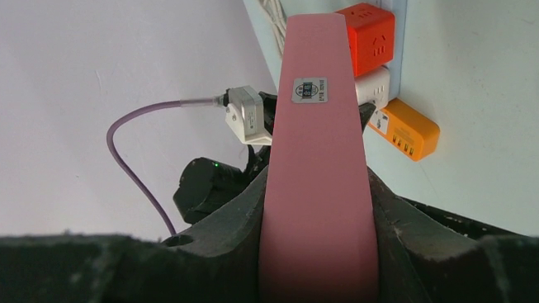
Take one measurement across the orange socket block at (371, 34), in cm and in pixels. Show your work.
Actual size ≈ 7.7 cm
Edges: (362, 2), (380, 65)
Size in pixels = √((380 - 362)² + (65 - 2)²) = 66 px
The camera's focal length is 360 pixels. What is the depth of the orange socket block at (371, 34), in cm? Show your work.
Distance from the camera = focal length × actual size / size in pixels = 360 × 7.7 / 66 = 42.0 cm
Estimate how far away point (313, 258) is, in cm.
9.1
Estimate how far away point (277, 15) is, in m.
0.657
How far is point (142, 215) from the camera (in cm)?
78.5
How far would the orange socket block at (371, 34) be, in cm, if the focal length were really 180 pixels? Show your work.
Distance from the camera = focal length × actual size / size in pixels = 180 × 7.7 / 66 = 21.0 cm
